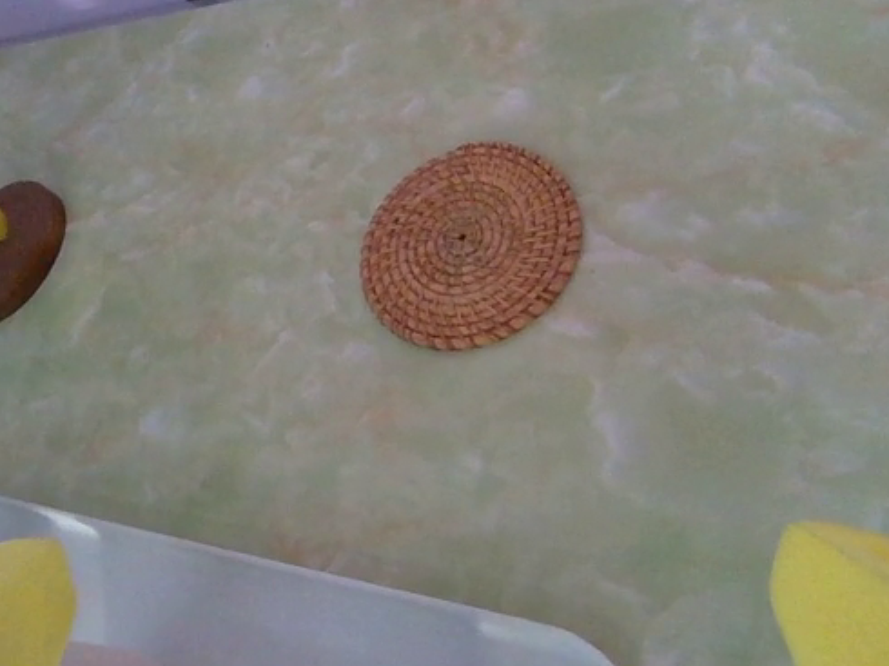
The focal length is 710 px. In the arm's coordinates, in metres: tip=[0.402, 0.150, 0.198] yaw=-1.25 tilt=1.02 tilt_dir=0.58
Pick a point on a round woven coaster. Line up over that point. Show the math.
Round woven coaster: at (472, 242)
Going straight down, the gripper lands at: (639, 645)
Offset right in the image ~ -0.044 m
Offset up in the image ~ 0.171 m
Image right, in the arm's axes = (cos(yaw), sin(yaw)) = (cos(-1.25), sin(-1.25)) = (0.315, -0.949)
Image up, in the arm's axes = (-sin(yaw), cos(yaw)) = (0.949, 0.315)
Move = offset right * image right + offset up * image up = -0.044 * (0.315, -0.949) + 0.171 * (0.949, 0.315) = (0.148, 0.096) m
Target = tip + move = (0.402, 0.150) + (0.148, 0.096) = (0.550, 0.246) m
Distance to move = sqrt(0.148**2 + 0.096**2) = 0.176 m
Lined up already (within 0.02 m)? 0.176 >= 0.02, so no
